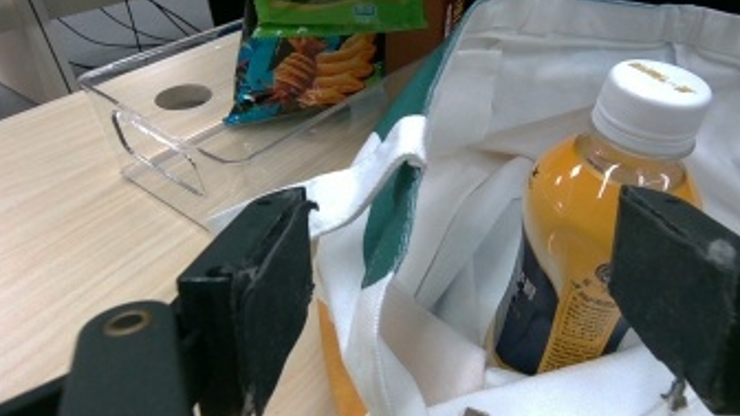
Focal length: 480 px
**Question:** For my lab report, what is the width of the white cap? In centimeters, please.
**Answer:** 2.8

**Question:** Which is further off, the white cap or the bag located at (454, 214)?
**Answer:** bag

**Question:** How far from the camera would you say the bottle is? In centimeters, please.
**Answer:** 18.1

